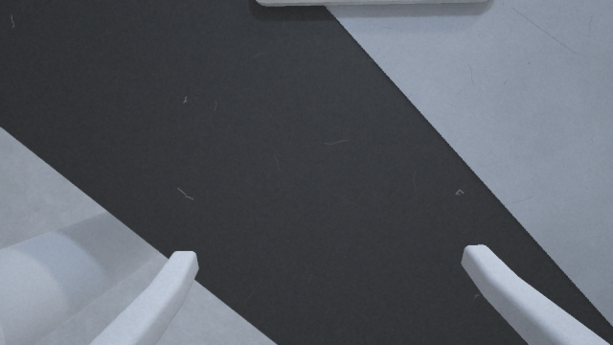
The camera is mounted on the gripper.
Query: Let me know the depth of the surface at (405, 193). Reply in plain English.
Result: Roughly 21.1 cm from the viewpoint.
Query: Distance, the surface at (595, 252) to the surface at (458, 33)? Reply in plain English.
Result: I get 16.4 cm.
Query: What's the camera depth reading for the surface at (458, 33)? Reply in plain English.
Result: I'd say 19.3 cm.
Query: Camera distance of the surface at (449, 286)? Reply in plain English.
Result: About 21.7 cm from the camera.
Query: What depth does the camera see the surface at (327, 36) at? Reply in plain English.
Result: Estimated at 20.2 cm.
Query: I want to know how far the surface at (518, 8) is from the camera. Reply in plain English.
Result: About 18.8 cm.
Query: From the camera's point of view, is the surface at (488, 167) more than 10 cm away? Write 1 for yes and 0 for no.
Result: 1
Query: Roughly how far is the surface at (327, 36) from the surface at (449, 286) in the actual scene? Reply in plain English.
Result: About 18.3 cm apart.
